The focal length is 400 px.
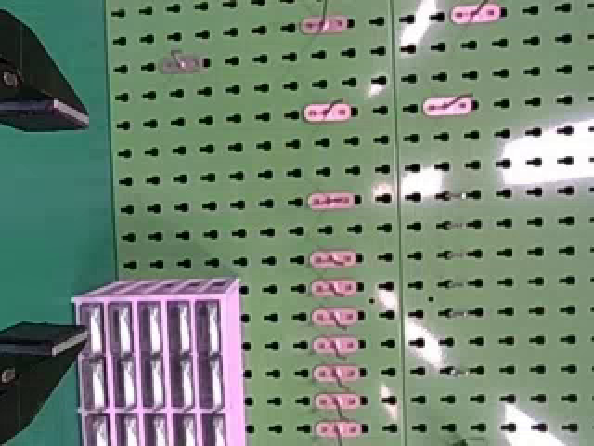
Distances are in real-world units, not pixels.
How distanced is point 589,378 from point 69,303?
2.743 feet

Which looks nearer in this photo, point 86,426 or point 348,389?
point 86,426

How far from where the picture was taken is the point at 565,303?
706 mm

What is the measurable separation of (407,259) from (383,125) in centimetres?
22.9

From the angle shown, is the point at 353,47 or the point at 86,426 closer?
the point at 86,426

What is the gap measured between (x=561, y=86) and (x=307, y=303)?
55.2 centimetres

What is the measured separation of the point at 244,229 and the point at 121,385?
30.9 centimetres

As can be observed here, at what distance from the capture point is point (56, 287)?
0.503 m

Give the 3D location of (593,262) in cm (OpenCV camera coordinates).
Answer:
(48.6, 6.6, 70.7)

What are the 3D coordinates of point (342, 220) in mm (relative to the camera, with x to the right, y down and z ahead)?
(75, -5, 695)

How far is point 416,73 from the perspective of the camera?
0.691m

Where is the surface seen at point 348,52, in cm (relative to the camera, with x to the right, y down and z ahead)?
(8.7, -29.8, 71.3)

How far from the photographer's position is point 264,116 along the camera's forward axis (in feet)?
2.322

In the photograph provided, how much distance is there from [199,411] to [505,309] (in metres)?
0.542

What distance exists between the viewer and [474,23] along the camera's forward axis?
690 mm

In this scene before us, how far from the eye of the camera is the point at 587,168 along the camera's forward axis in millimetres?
702

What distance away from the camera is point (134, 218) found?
0.685m

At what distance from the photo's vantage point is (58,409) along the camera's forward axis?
499 mm

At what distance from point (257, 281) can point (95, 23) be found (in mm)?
511

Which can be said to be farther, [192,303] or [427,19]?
[427,19]

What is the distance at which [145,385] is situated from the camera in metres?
0.545
